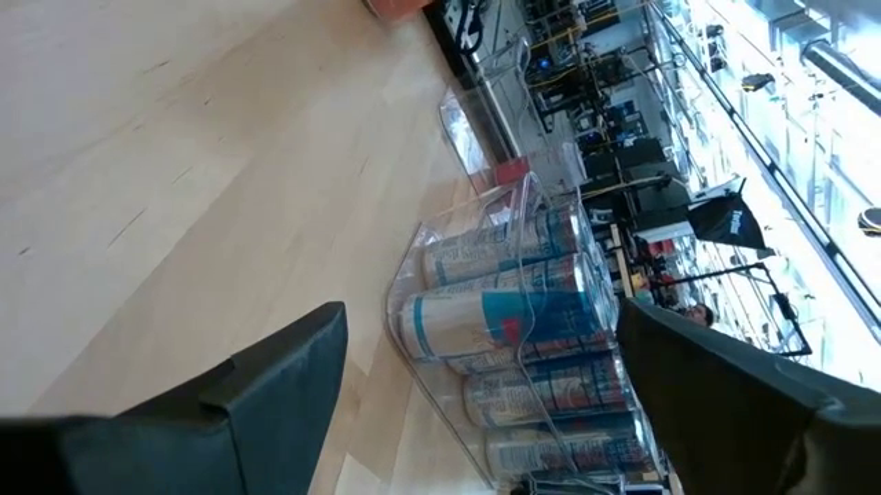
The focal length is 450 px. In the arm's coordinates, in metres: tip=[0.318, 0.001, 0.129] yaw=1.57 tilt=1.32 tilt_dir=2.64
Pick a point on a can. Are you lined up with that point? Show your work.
Can: pixel (472, 255)
Spot straight below the gripper: (135, 403)
Offset right in the image ~ 0.169 m
Offset up in the image ~ 0.155 m
Image right, in the arm's axes = (cos(yaw), sin(yaw)) = (cos(1.57), sin(1.57)) = (0.001, 1.000)
Image up, in the arm's axes = (-sin(yaw), cos(yaw)) = (-1.000, 0.001)
Move = offset right * image right + offset up * image up = 0.169 * (0.001, 1.000) + 0.155 * (-1.000, 0.001) = (-0.155, 0.169) m
New position = tip + move = (0.318, 0.001) + (-0.155, 0.169) = (0.163, 0.170) m
Distance to move = sqrt((-0.155)**2 + 0.169**2) = 0.229 m
Lined up (within 0.02 m)? 0.229 >= 0.02, so no
